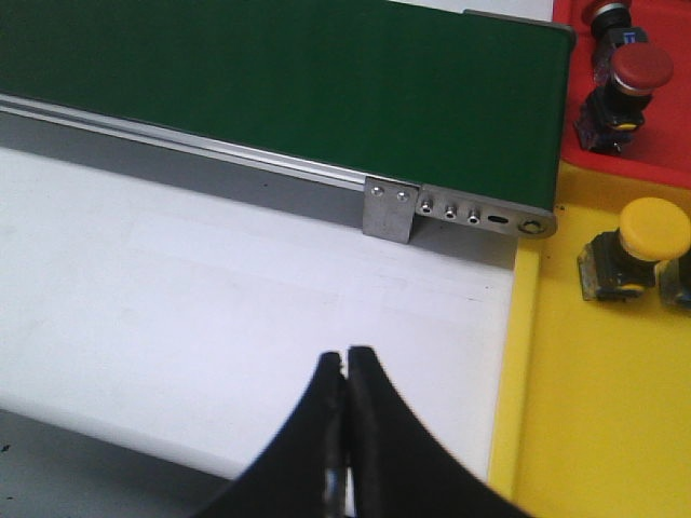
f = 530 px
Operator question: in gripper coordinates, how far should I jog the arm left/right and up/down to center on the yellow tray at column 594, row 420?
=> 0.144 m right; 0.136 m down
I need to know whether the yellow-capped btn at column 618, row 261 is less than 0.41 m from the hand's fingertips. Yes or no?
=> yes
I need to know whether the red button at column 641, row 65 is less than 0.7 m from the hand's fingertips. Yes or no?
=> yes
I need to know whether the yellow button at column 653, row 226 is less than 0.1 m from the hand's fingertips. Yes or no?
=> no
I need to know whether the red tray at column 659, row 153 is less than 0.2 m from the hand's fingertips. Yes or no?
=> no
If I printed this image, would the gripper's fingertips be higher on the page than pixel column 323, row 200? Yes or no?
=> no
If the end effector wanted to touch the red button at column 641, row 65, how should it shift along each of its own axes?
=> 0.187 m right; 0.059 m up; 0.266 m forward
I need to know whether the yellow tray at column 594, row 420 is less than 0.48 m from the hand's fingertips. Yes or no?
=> yes
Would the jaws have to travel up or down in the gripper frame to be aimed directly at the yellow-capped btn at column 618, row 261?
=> down
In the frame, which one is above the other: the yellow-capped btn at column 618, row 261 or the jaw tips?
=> the yellow-capped btn at column 618, row 261
